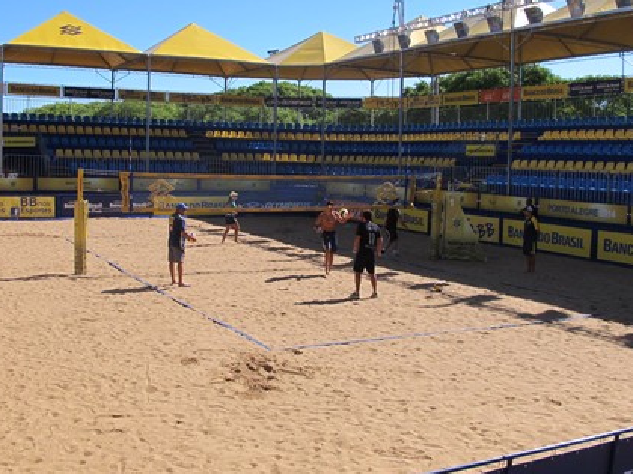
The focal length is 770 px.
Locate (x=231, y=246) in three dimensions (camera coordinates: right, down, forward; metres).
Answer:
(-2.58, 0.27, 23.41)

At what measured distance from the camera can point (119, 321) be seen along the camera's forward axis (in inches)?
507

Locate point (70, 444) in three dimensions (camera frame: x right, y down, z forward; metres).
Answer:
(-2.42, 2.04, 7.55)

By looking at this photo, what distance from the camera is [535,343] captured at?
12.4 meters

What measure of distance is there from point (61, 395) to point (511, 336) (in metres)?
7.29

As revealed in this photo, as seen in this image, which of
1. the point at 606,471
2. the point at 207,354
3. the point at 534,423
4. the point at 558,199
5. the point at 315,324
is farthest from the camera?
the point at 558,199

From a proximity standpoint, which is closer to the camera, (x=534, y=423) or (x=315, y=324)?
(x=534, y=423)

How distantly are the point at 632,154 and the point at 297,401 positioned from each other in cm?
2270

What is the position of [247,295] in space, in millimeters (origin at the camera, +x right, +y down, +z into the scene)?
(-1378, 1180, 15504)

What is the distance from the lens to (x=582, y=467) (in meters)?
5.26

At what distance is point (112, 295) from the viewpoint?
15.1 m

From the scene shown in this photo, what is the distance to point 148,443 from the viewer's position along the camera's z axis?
7.69m

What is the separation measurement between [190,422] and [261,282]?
8.88 m

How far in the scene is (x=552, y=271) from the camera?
789 inches

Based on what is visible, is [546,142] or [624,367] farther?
[546,142]

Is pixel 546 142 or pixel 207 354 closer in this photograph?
pixel 207 354

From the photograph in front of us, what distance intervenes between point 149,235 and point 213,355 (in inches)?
601

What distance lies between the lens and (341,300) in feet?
50.4

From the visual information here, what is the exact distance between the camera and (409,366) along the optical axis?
35.3 feet

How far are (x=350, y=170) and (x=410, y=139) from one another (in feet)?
15.3

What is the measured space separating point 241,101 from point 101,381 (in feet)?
113

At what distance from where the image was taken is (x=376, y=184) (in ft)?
89.9

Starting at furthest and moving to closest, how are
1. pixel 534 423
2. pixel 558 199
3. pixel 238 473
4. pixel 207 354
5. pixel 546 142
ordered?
pixel 546 142 → pixel 558 199 → pixel 207 354 → pixel 534 423 → pixel 238 473
